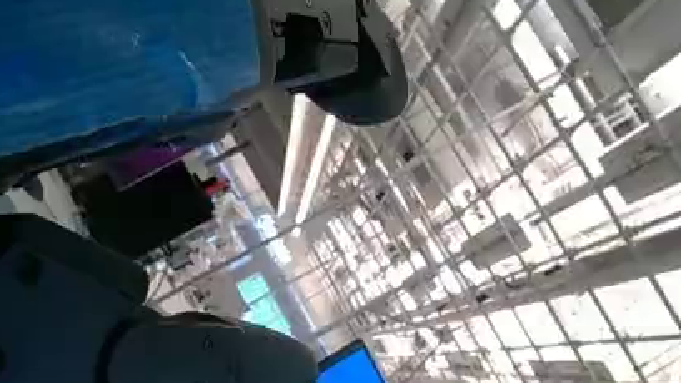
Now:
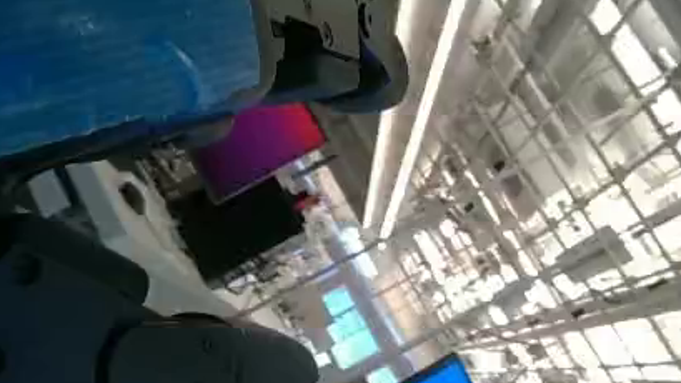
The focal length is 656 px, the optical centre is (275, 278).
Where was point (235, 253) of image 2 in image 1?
[143, 241]
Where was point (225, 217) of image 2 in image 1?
[131, 202]
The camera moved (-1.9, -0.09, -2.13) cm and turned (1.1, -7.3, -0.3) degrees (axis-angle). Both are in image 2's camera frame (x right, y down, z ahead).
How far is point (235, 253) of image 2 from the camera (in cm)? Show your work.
Same point in image 1: (143, 241)
Lens distortion: small
With the camera's turn undone = (143, 241) rotated by (-1.1, 7.3, 0.3) degrees = (228, 254)
Disparity in x = 228 − 235 = -7 px, too small to triangulate
Estimated depth ≈ 178.6 cm
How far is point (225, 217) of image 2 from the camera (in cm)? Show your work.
Same point in image 1: (131, 202)
Lens distortion: small
With the camera's turn undone = (131, 202) rotated by (-1.1, 7.3, 0.3) degrees = (217, 216)
Disparity in x = 217 − 225 = -8 px, too small to triangulate
Estimated depth ≈ 179.1 cm
